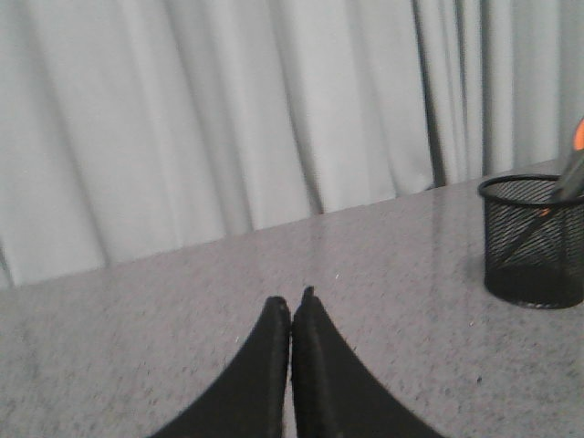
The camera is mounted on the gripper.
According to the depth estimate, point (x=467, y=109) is 0.78 meters from the camera.
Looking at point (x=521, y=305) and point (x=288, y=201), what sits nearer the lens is point (x=521, y=305).
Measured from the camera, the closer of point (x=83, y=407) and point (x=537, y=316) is point (x=83, y=407).
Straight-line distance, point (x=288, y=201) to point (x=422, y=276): 0.25 meters.
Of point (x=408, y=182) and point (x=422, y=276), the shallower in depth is point (x=422, y=276).
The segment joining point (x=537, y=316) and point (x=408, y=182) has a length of 0.42 meters.
